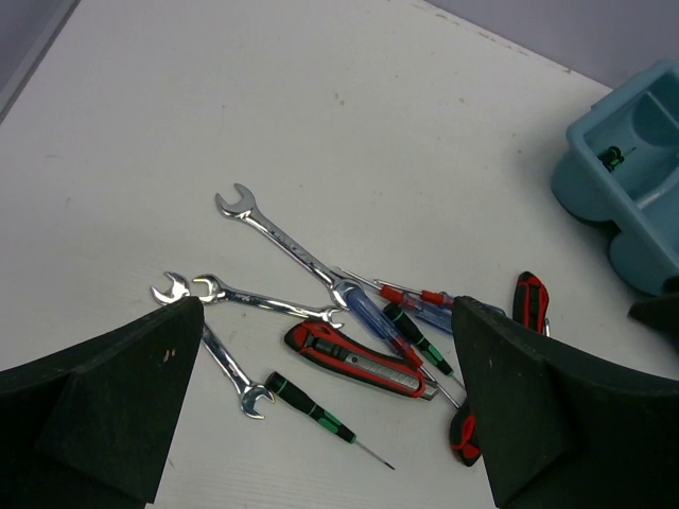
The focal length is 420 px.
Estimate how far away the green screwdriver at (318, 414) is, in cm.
39.8
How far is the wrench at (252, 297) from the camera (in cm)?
40.4
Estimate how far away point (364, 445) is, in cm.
38.5
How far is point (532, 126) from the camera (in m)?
0.596
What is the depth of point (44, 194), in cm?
37.0
